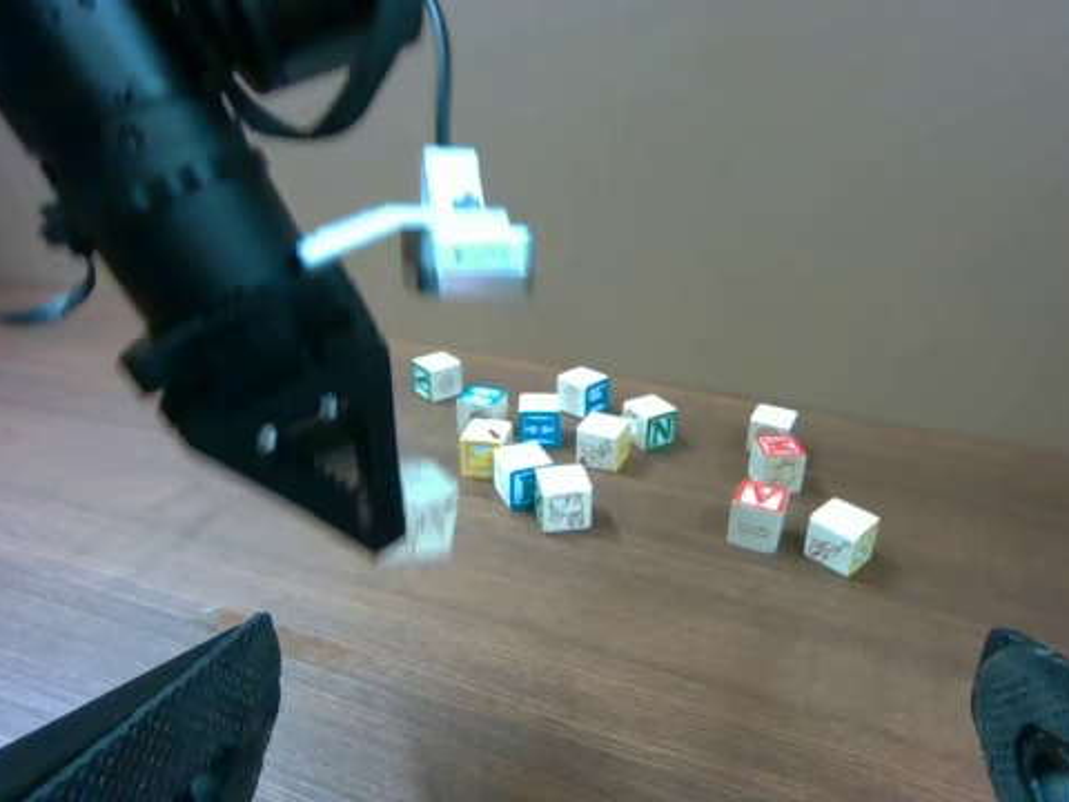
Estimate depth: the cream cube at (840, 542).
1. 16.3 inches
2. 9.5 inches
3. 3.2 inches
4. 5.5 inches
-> 1
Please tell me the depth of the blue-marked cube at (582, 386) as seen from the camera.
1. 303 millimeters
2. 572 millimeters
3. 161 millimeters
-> 2
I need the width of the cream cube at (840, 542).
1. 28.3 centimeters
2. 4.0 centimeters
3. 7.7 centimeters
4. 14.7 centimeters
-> 2
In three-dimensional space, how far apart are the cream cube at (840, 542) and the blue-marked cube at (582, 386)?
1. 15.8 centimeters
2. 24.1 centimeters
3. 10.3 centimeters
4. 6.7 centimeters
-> 2
